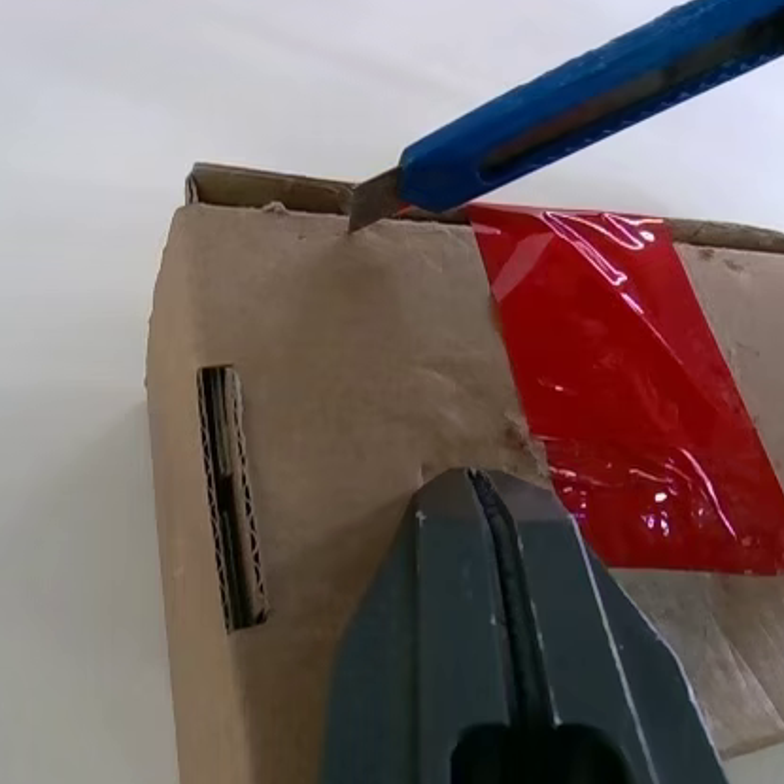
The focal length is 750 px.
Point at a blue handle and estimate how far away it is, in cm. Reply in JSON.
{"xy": [446, 172], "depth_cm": 10.2}
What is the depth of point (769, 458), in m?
0.13
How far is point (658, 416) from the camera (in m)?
0.12
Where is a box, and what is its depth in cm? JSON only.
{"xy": [327, 367], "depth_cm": 10.5}
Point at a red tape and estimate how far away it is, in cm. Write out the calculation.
Position in the image: (664, 477)
Endpoints: (546, 211), (704, 570)
Size in the image = √((704 - 546)² + (570 - 211)²) = 392 px
Real size ≈ 6.6 cm
Distance from the camera = focal length · real size / size in the image = 750 · 6.6 / 392 = 12.6 cm
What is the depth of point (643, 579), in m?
0.11
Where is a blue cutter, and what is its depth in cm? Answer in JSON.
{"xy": [756, 21], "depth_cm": 9.0}
